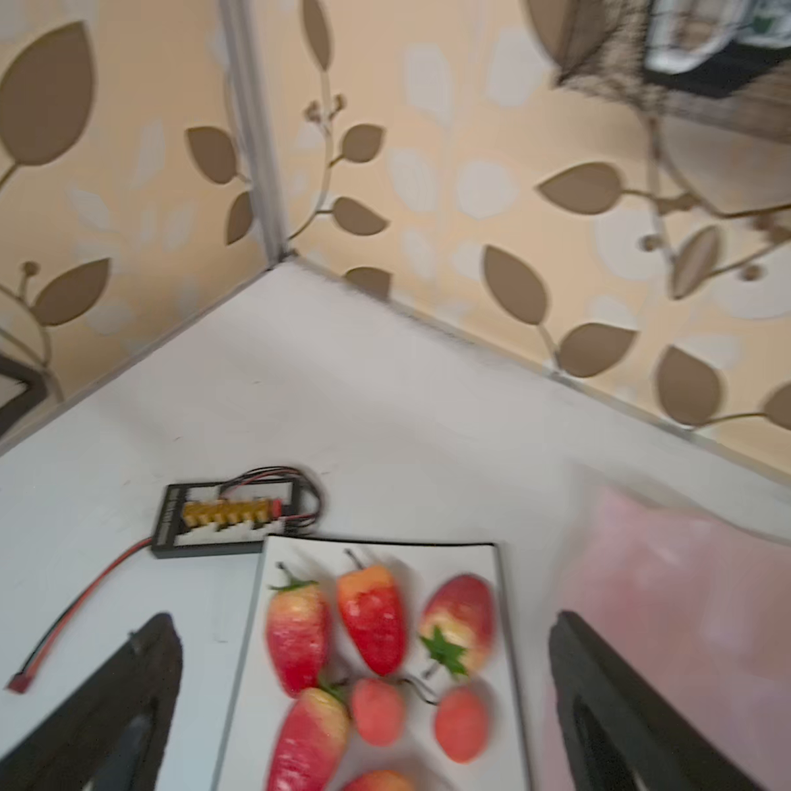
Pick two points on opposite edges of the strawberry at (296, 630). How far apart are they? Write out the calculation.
True size ≈ 5.1 cm
Edge pixels: (264, 629), (329, 632)
Apparent size = √((329 − 264)² + (632 − 629)²) = 65 px
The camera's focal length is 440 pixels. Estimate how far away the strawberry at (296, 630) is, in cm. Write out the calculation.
Depth = focal length × true size / apparent size = 440 × 5.1 / 65 = 34.5 cm
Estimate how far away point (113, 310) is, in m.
0.66
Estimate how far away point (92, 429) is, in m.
0.53
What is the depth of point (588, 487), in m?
0.47
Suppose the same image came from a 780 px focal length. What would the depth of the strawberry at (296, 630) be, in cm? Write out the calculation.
Depth = focal length × true size / apparent size = 780 × 5.1 / 65 = 61.2 cm
